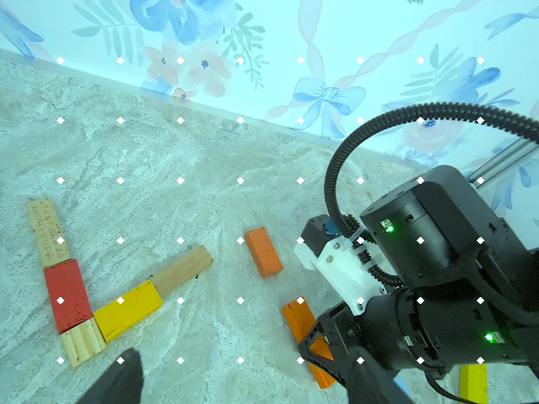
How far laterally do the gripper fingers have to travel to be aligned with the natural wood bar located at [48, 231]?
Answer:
left by 205 millimetres
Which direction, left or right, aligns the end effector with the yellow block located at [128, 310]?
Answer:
left
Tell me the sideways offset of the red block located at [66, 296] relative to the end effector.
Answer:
left by 171 millimetres
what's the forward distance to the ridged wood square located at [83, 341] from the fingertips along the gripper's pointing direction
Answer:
about 122 millimetres
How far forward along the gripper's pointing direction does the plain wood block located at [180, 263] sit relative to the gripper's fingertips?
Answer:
about 210 millimetres
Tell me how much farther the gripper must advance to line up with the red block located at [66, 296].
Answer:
about 150 millimetres
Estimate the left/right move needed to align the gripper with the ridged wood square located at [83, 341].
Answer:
left by 147 millimetres
